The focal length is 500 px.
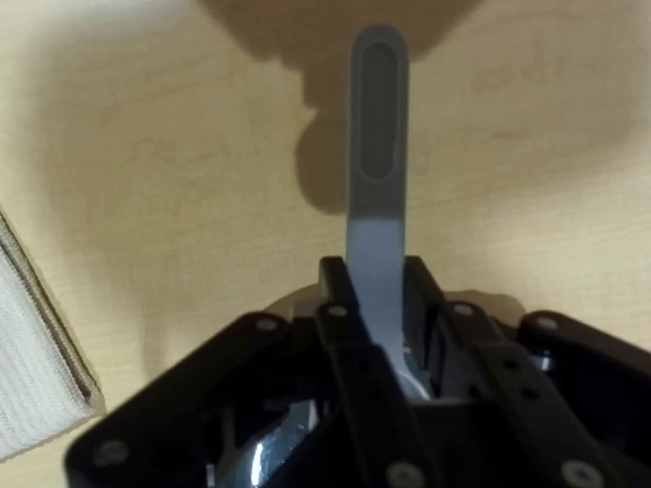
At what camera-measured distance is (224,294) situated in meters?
0.28

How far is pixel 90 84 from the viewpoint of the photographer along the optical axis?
25.8cm

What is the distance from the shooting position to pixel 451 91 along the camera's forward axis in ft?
0.90

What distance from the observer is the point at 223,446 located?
101 mm

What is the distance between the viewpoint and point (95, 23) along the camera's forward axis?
0.25m

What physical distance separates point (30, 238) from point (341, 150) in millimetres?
180

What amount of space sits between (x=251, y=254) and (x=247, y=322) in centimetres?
16.1

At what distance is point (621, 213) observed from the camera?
291 mm

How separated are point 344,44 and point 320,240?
0.11m

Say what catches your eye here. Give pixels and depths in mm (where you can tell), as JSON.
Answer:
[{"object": "grey spoon", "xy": [379, 121], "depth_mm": 167}, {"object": "bowl", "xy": [282, 444]}]

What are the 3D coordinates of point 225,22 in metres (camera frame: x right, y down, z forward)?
(-0.053, -0.117, 0.259)

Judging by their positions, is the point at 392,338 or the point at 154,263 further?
the point at 154,263

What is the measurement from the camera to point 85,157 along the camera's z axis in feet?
0.86

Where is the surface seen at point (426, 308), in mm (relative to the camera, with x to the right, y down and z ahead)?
(28, 18, 141)

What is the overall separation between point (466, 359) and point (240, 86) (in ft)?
0.67

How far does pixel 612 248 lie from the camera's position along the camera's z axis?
0.29 metres

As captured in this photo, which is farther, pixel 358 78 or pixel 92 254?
pixel 92 254

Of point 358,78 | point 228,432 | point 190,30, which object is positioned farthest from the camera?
point 190,30
